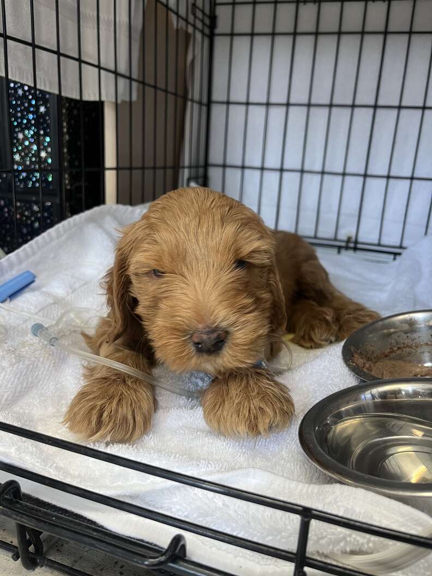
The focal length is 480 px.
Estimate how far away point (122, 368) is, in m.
0.332
